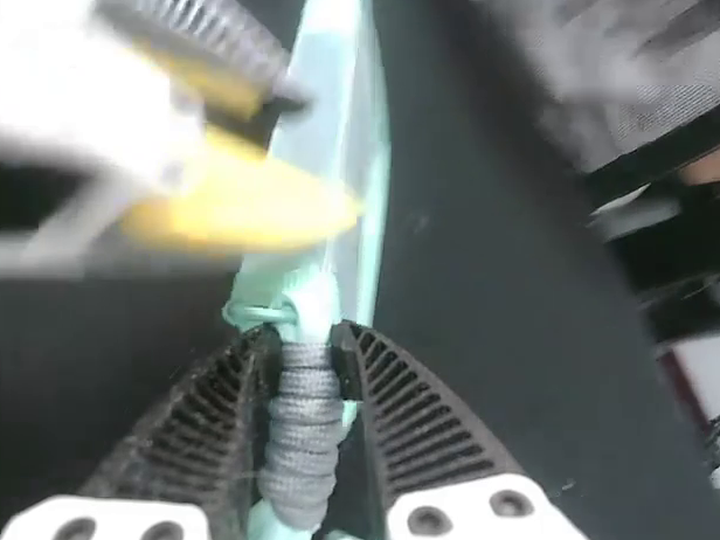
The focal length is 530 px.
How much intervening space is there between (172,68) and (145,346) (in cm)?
14.1

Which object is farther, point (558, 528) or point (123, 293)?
point (123, 293)

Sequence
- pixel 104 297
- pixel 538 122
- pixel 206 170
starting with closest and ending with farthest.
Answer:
pixel 206 170
pixel 104 297
pixel 538 122

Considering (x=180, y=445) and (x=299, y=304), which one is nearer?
(x=180, y=445)

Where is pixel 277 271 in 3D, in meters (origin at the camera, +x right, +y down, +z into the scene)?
(-0.021, 0.000, 0.135)

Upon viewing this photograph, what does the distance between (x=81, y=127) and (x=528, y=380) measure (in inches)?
12.77

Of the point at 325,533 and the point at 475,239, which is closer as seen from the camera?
the point at 325,533

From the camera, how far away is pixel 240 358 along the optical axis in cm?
11.5

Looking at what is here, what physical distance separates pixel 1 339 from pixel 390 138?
25.4cm

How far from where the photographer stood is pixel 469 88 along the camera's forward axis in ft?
1.42

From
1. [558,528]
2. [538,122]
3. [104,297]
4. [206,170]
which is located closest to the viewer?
[558,528]

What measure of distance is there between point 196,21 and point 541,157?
0.37 m

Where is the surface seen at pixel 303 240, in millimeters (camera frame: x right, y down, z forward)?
(-14, -8, 133)

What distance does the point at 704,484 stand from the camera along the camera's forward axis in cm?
41.1

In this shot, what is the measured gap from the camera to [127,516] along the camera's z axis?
0.240ft

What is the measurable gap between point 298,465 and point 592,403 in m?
0.31

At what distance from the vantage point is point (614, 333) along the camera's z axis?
1.366 feet

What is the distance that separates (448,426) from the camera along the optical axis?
96mm

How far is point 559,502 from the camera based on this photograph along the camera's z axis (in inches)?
13.01

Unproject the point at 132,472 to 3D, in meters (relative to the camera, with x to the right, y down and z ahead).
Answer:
(-0.036, 0.032, 0.084)

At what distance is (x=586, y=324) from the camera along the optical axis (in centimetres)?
40.3

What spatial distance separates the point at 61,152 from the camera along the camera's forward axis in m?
0.08
